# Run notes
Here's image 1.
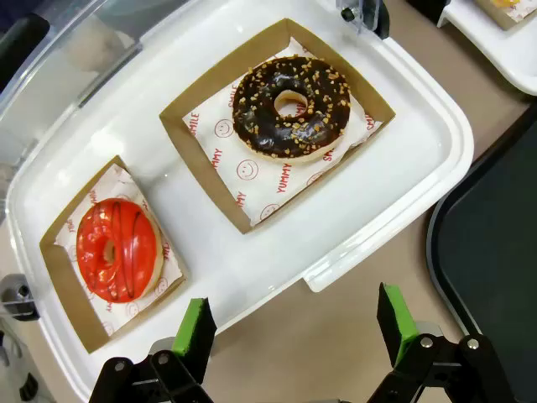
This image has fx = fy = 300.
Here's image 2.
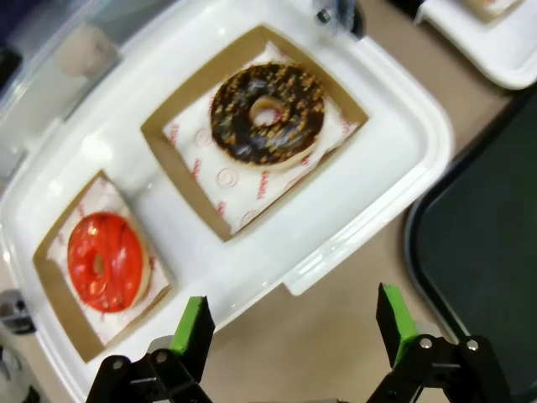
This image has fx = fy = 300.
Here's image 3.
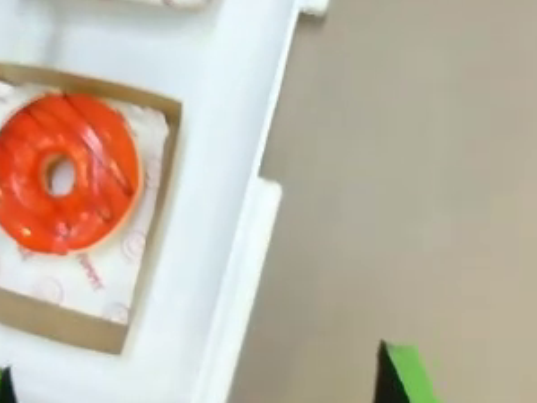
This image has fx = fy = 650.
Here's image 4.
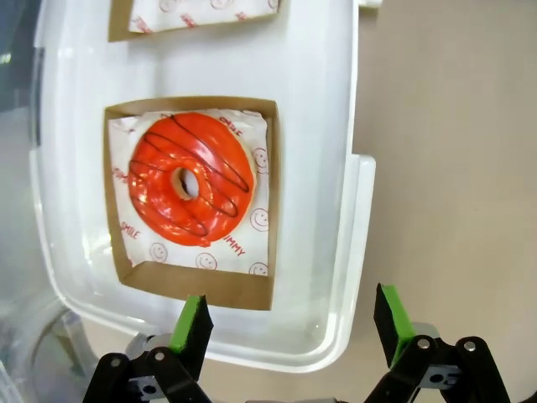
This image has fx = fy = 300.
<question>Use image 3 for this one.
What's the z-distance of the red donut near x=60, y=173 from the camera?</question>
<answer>Maybe 0.35 m.</answer>
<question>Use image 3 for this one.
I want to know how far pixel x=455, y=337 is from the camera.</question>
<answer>Pixel x=455, y=337 sits about 0.36 m away.</answer>
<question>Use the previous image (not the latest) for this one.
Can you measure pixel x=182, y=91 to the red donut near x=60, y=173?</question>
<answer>That's roughly 0.09 m.</answer>
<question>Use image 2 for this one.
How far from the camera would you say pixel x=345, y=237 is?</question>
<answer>Close to 0.22 m.</answer>
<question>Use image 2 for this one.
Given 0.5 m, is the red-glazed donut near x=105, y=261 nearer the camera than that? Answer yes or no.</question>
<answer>yes</answer>
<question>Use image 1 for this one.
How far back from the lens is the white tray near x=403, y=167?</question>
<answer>The depth is 0.22 m.</answer>
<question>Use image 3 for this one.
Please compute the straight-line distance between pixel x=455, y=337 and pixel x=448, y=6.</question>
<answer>About 0.19 m, straight-line.</answer>
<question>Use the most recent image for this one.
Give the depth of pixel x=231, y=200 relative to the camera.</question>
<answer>About 0.19 m from the camera.</answer>
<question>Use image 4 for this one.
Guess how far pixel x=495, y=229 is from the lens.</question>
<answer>Looks like 0.19 m.</answer>
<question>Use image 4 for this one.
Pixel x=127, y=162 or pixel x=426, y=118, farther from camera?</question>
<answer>Pixel x=127, y=162 is deeper.</answer>
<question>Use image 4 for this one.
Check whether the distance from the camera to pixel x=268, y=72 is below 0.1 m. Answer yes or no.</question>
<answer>no</answer>
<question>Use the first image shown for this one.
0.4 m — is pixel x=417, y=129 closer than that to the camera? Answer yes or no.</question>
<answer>yes</answer>
